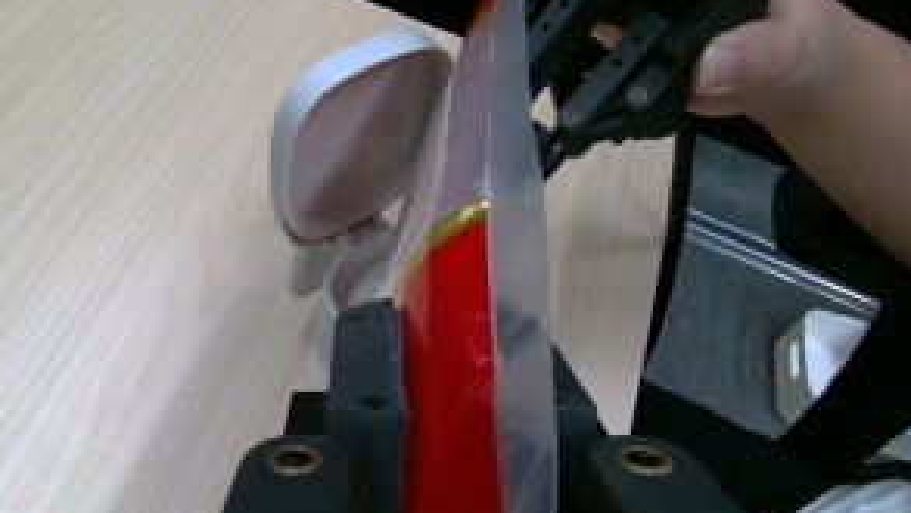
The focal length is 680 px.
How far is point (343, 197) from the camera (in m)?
0.26
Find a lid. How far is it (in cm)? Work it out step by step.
Position in the image: (359, 101)
Edges: (304, 242), (385, 36)
Span in pixels = √((385 − 304)² + (242 − 36)²) = 221 px
Actual span ≈ 7.9 cm
Depth = focal length × actual span ÷ span in pixels = 680 × 7.9 ÷ 221 = 24.3 cm
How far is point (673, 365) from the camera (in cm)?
114.5
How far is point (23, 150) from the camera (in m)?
0.40
